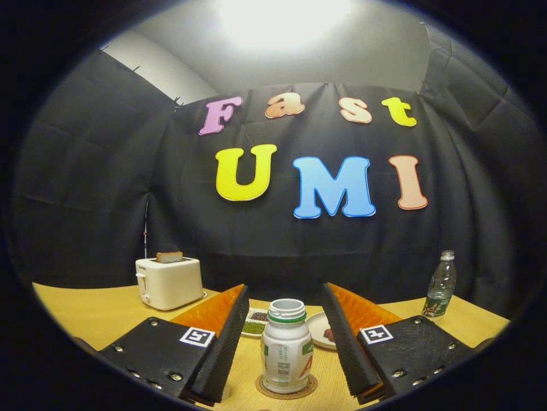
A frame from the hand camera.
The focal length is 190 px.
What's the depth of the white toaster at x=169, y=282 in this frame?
45.6 cm.
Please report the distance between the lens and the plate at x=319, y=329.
31.2 cm.
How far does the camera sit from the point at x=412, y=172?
65.3 cm.
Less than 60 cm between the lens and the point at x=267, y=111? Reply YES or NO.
NO.
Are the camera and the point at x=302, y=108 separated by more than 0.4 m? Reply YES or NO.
YES.
